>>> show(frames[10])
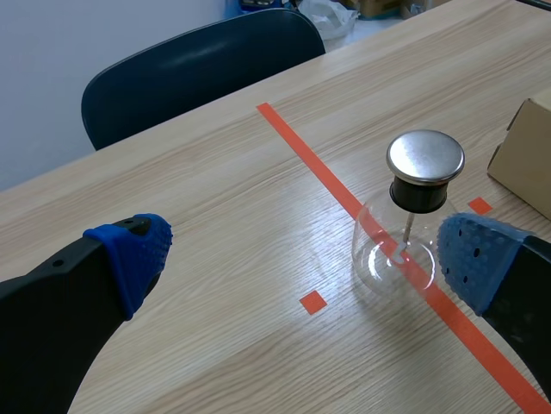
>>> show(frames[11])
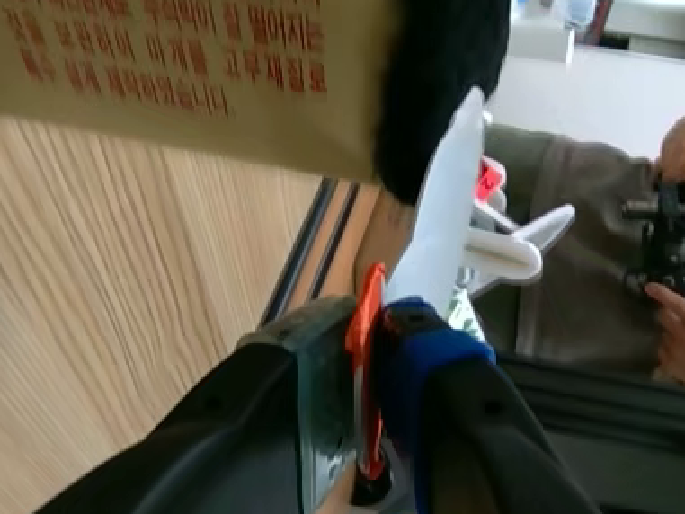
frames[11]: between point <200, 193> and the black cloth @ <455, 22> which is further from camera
point <200, 193>

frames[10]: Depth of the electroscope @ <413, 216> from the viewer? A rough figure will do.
around 25 centimeters

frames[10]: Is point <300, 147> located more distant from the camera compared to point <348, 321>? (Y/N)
Y

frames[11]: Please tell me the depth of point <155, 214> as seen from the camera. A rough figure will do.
around 27 centimeters

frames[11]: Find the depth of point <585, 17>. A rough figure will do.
around 238 centimeters

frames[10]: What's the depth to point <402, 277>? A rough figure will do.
around 31 centimeters

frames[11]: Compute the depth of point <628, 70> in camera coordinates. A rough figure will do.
around 234 centimeters

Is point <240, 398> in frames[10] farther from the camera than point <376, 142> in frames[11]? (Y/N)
Y

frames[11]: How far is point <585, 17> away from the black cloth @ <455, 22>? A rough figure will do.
around 253 centimeters

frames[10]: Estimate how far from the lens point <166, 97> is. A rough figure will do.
around 55 centimeters

